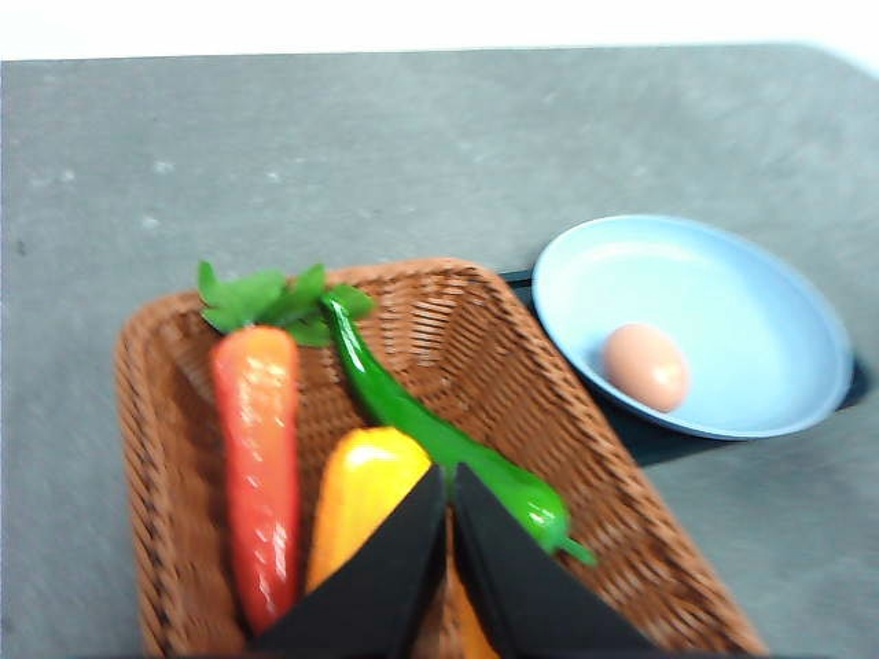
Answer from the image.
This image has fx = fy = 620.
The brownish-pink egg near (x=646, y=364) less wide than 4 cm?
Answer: No
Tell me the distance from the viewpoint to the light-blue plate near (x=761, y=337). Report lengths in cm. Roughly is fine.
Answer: 44 cm
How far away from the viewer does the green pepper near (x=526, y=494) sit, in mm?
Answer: 277 mm
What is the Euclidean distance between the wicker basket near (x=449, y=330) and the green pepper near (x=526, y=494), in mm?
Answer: 118 mm
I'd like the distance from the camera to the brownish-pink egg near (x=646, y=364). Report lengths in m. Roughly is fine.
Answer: 0.36 m
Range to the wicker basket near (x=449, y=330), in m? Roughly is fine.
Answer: 0.36 m
